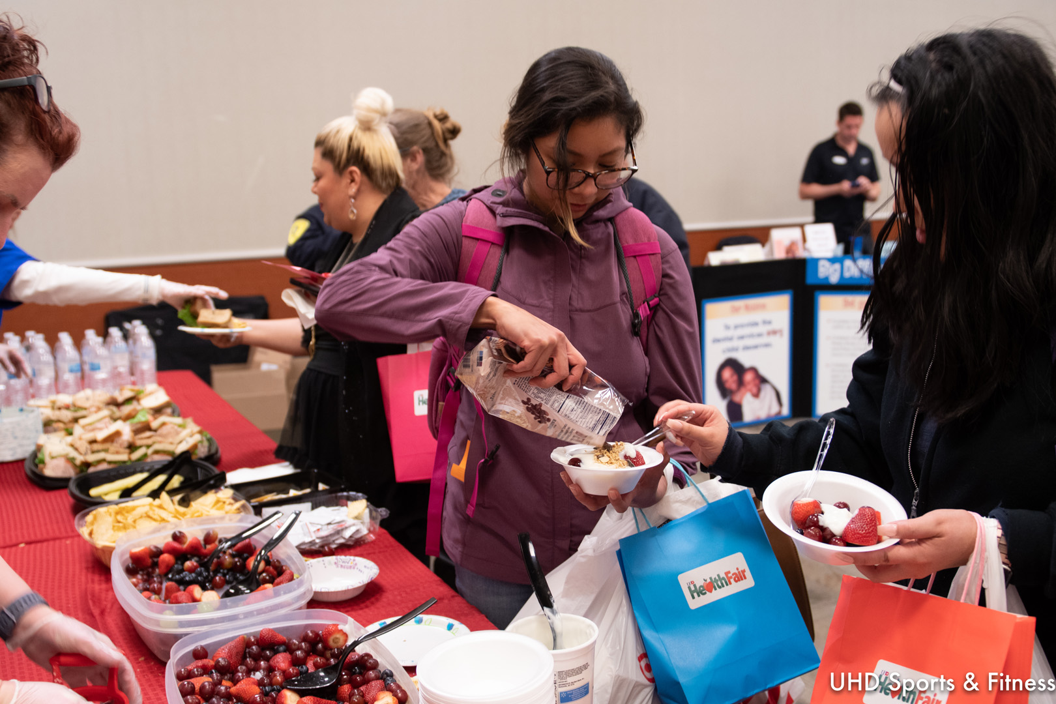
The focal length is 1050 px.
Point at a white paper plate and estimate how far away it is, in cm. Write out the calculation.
Pixel: (418, 637)
Opposite edges: (382, 643), (466, 627)
Apparent span = √((466 − 382)² + (643 − 627)²) = 86 px
Real span ≈ 11.9 cm
Distance from the camera = focal length × real span / apparent span = 1050 × 11.9 / 86 = 145.3 cm
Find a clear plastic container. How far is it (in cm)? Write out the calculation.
Pixel: (205, 613)
Opposite edges: (117, 596), (308, 573)
Apparent span = √((308 − 117)² + (596 − 573)²) = 192 px
Real span ≈ 26.6 cm
Distance from the camera = focal length × real span / apparent span = 1050 × 26.6 / 192 = 145.5 cm
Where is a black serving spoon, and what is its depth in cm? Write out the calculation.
Pixel: (334, 670)
Opposite edges: (296, 691), (434, 598)
Apparent span = √((434 − 296)² + (691 − 598)²) = 166 px
Real span ≈ 20.1 cm
Distance from the camera = focal length × real span / apparent span = 1050 × 20.1 / 166 = 127.1 cm
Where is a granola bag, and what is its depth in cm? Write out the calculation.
Pixel: (538, 402)
Opposite edges: (459, 366), (614, 425)
Apparent span = √((614 − 459)² + (425 − 366)²) = 166 px
Real span ≈ 23.6 cm
Distance from the camera = focal length × real span / apparent span = 1050 × 23.6 / 166 = 149.3 cm
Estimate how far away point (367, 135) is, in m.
2.267
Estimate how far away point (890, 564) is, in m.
1.194
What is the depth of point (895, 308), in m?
1.387
